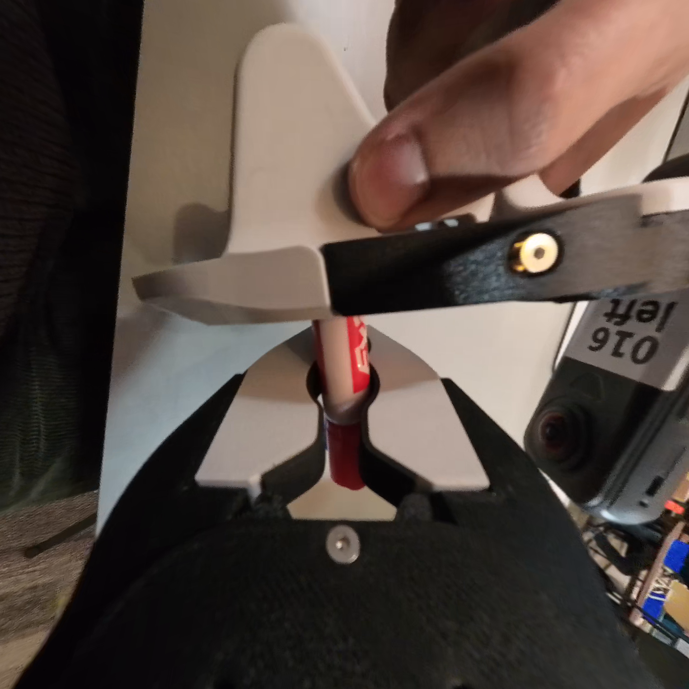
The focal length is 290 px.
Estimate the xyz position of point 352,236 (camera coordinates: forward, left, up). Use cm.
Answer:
(6.6, -0.2, 2.5)

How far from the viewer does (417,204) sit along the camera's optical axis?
6.1cm

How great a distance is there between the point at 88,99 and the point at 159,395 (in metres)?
0.139

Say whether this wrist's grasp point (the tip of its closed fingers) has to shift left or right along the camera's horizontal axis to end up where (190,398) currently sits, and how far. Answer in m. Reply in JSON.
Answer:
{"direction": "left", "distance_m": 0.085}

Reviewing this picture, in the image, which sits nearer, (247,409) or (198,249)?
(247,409)

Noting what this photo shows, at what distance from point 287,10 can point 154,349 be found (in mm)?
176

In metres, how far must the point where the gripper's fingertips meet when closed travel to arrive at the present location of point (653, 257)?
0.109

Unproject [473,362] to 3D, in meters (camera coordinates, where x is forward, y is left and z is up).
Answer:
(0.293, -0.131, -0.019)

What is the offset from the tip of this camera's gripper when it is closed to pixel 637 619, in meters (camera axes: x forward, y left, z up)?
(2.216, -2.397, -2.254)

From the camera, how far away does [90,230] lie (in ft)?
0.549

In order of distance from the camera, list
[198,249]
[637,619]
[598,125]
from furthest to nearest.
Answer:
[637,619] → [198,249] → [598,125]

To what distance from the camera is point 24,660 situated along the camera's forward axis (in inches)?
30.92

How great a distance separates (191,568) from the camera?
0.047 metres

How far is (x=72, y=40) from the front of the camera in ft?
0.406

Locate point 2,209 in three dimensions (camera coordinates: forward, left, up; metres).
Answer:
(0.111, 0.131, 0.052)

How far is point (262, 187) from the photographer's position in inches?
2.47

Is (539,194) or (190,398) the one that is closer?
(539,194)

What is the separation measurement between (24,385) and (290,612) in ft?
0.713

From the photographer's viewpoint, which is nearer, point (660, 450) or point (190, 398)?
point (660, 450)

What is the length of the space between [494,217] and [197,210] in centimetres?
13.1

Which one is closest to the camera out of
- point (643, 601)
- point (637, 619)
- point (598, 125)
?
point (598, 125)

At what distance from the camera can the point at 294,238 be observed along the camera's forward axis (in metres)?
0.064

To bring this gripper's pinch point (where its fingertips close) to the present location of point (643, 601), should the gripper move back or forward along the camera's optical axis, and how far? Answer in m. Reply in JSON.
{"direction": "forward", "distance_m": 2.394}

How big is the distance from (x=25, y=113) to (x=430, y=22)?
5.90 inches

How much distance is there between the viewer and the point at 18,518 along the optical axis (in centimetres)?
70.1

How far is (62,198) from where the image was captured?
0.137 metres

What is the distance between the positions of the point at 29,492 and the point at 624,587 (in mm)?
4966
